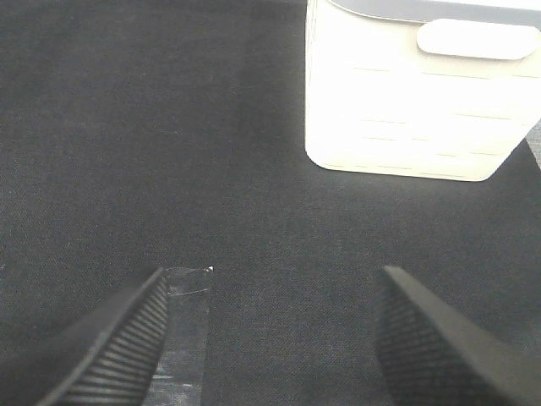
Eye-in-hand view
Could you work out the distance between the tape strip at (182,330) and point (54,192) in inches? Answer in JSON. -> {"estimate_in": 8.1}
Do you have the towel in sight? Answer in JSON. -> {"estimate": false}
